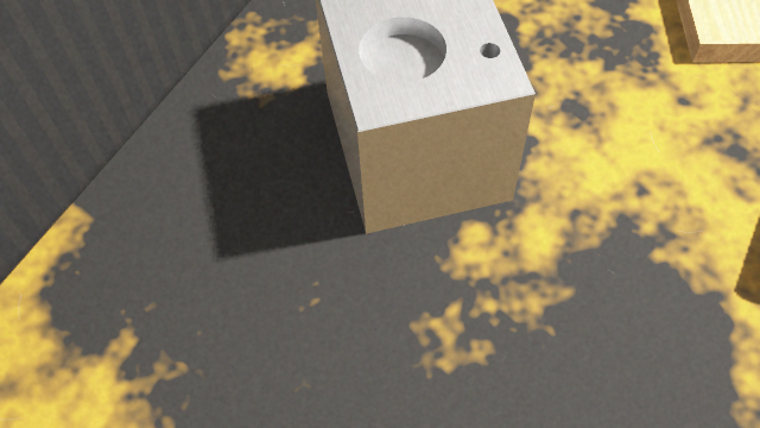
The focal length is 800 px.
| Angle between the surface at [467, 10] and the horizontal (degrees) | 0 |
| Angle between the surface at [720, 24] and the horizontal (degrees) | 0 |
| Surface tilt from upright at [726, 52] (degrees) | 0 |
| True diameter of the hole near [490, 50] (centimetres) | 0.7 |
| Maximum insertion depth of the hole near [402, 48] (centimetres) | 0.9 |
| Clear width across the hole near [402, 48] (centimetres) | 3.1 |
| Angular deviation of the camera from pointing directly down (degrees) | 31 |
